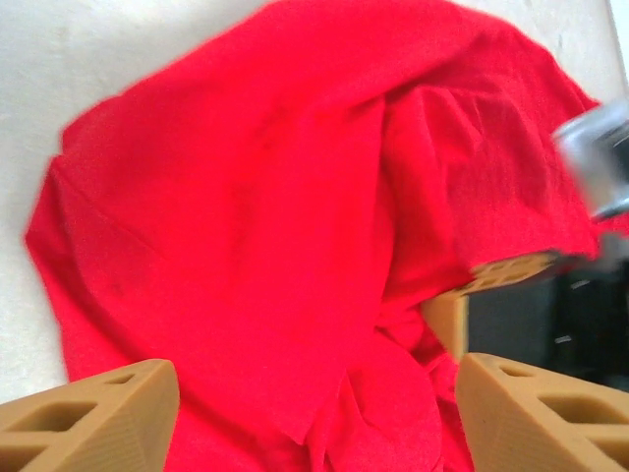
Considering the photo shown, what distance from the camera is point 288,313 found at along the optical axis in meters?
0.207

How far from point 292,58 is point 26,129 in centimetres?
14.4

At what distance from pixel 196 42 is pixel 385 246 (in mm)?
166

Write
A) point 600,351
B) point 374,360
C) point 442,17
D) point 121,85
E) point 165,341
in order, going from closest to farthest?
point 600,351, point 165,341, point 121,85, point 374,360, point 442,17

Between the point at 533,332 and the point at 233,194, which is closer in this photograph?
the point at 533,332

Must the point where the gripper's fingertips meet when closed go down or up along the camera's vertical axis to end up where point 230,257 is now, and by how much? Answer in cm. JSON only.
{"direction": "up", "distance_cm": 2.2}

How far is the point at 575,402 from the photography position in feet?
0.232

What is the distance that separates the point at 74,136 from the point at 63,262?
0.203ft

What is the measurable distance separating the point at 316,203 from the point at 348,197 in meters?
0.020

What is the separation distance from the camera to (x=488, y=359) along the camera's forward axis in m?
0.086

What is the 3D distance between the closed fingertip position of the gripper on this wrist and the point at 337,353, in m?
0.127

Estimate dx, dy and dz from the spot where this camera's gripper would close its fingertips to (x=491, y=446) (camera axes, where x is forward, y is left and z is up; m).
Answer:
(-0.016, -0.037, -0.010)

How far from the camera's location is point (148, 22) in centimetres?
21.4

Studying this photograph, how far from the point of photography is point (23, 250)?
17.7cm

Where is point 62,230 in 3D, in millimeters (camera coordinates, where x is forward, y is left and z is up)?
(179, 117, 1)

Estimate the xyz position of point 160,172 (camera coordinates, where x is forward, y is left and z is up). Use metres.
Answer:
(0.196, 0.077, 0.031)

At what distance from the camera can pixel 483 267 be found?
0.208m

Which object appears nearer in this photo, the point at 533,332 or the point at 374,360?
the point at 533,332

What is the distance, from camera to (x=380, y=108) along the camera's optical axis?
24.0cm

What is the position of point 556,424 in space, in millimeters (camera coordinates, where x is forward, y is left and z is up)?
(61, -39, -31)

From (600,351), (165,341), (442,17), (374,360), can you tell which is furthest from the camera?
(442,17)

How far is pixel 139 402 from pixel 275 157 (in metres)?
0.159

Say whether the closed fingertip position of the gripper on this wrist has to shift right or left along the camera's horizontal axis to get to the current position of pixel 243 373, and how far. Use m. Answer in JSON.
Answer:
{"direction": "left", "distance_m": 0.035}

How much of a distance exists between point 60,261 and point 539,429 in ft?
0.638

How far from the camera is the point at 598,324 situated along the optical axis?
0.149 meters

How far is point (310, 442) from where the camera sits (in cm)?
20.9

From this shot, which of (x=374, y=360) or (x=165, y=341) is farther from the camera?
(x=374, y=360)
